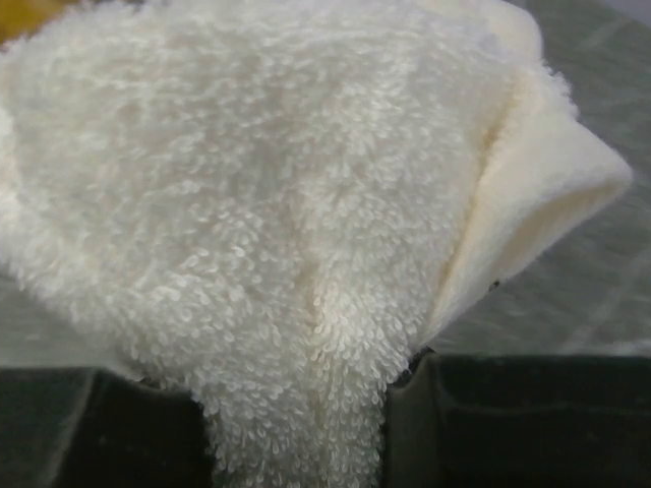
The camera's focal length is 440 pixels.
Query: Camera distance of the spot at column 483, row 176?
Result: 7.2 centimetres
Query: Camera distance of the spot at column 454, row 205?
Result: 6.9 centimetres
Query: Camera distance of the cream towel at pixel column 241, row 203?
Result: 6.2 centimetres
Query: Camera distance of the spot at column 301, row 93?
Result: 6.3 centimetres
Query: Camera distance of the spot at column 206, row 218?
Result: 6.1 centimetres
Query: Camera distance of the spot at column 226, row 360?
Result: 6.1 centimetres
